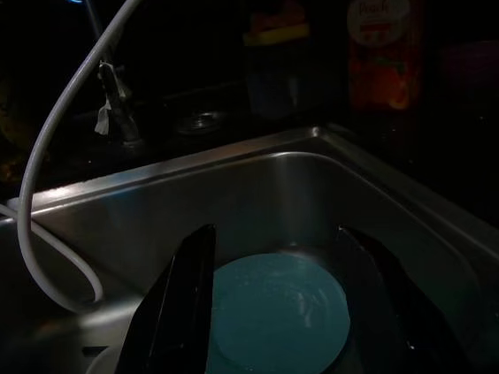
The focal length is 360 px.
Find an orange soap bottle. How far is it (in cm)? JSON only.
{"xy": [386, 2], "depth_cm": 40.9}
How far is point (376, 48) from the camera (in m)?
0.436
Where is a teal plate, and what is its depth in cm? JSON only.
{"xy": [280, 329], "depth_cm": 44.5}
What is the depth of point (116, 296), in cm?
49.9
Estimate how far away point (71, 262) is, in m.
0.465
